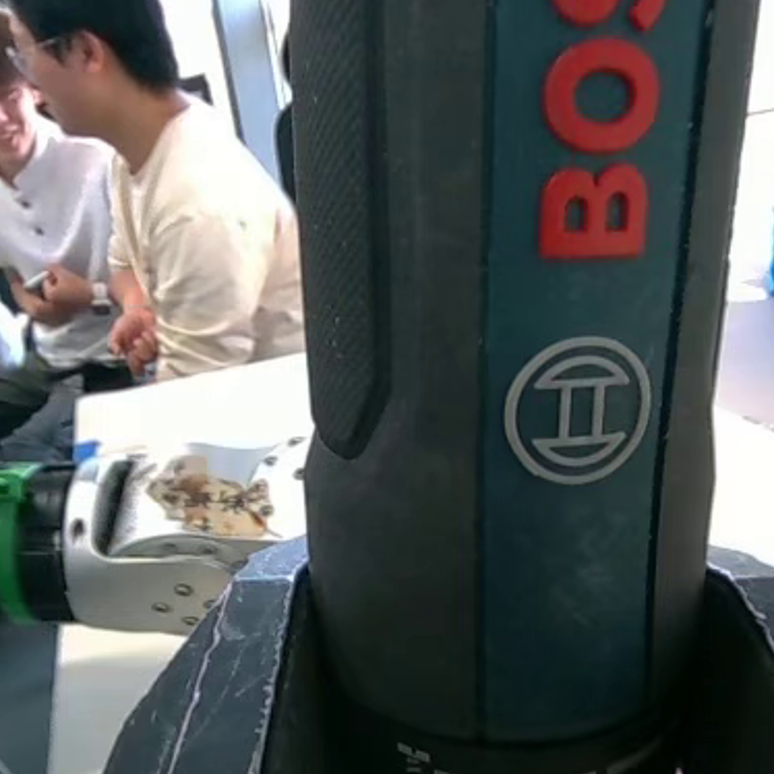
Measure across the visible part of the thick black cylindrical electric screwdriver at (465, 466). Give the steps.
Actual size ≈ 3.4 cm
Endpoints: (309, 466), (712, 466)
Apparent size = 712 - 309 = 403 px
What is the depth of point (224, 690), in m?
0.062
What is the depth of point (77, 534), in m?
0.262
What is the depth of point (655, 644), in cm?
7.0
